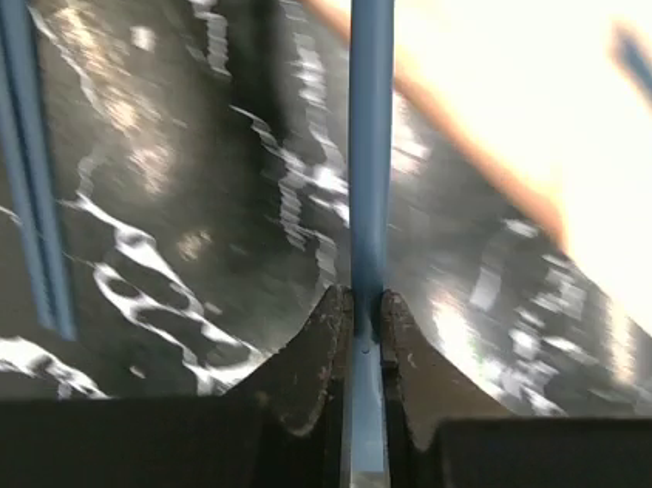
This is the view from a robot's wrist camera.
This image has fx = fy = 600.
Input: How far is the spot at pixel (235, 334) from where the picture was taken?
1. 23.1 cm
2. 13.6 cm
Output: 1
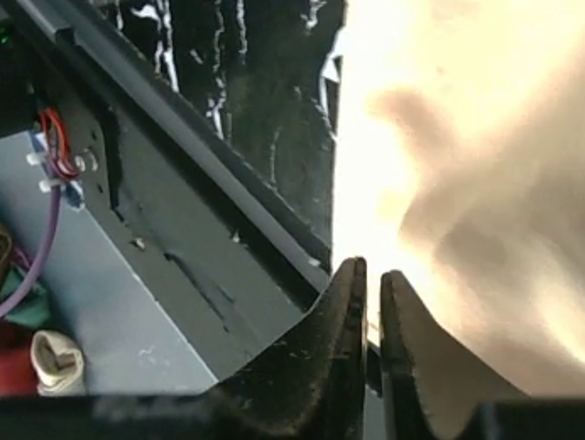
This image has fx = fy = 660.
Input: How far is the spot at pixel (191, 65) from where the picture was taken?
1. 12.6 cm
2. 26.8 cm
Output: 2
